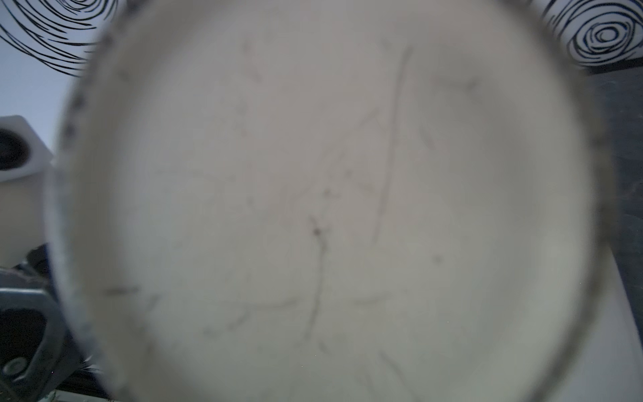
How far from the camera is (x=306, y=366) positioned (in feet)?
0.215

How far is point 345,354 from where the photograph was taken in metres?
0.075

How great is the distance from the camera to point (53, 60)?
0.440 metres

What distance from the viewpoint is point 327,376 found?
0.202 ft

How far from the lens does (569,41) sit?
1.084 feet

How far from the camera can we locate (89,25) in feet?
1.471

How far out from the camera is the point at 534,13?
334mm
